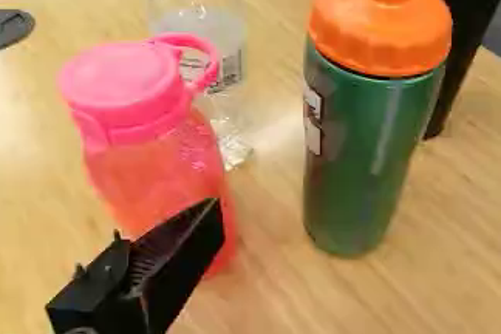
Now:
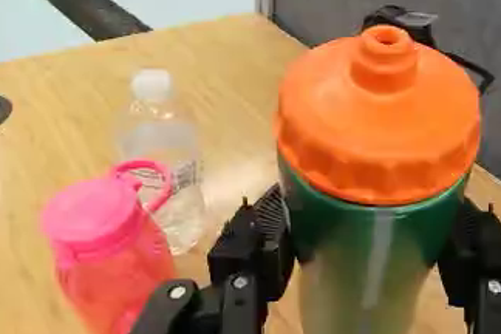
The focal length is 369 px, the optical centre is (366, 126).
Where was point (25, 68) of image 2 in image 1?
out of view
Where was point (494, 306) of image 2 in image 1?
on the gripper
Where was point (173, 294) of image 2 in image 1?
moved
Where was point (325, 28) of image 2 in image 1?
out of view
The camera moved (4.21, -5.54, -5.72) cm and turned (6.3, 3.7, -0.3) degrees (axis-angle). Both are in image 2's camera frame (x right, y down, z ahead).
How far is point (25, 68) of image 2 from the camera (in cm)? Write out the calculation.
Match in image 1: out of view, so can't triangulate
Estimated depth ≈ 54.5 cm
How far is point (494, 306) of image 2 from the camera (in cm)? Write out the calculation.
Match in image 1: it moves with the camera, so can't triangulate
Estimated depth ≈ 11.7 cm
